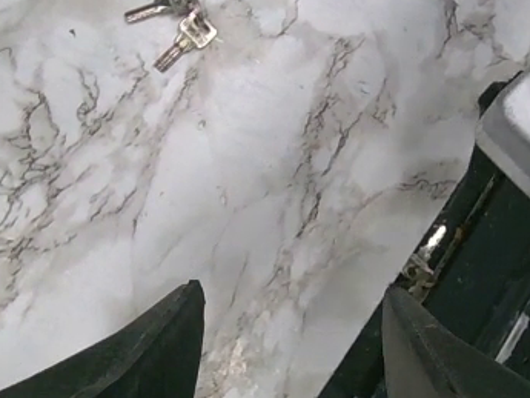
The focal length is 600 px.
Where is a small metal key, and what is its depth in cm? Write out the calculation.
Location: (197, 31)
Edges: (155, 68), (208, 21)
Size in pixels = sqrt((208 - 155)**2 + (68 - 21)**2) = 71 px
Physical size ~ 4.1 cm
Depth = focal length * physical size / size in pixels = 600 * 4.1 / 71 = 34.6 cm
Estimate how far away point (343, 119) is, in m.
0.37
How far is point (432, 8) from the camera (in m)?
0.39
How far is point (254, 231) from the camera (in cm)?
34.8
